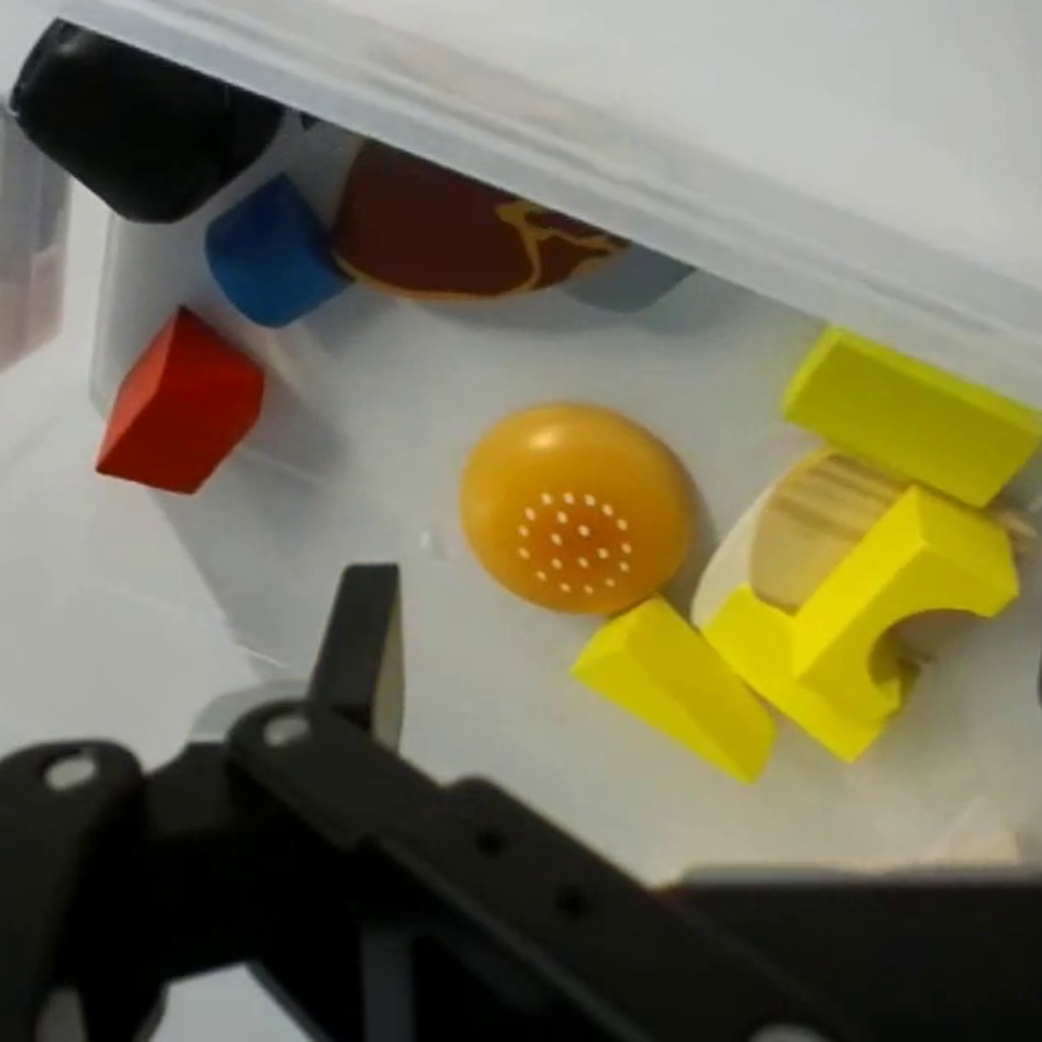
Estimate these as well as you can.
- Someone wants to drag the red block at (184, 401) to the orange bun. Do they drag it right or left in the picture?
- Right.
- Suppose the fingers open to 20 centimetres. Is the orange bun too wide to slip between them? Write 1 for yes and 0 for no.
- 0
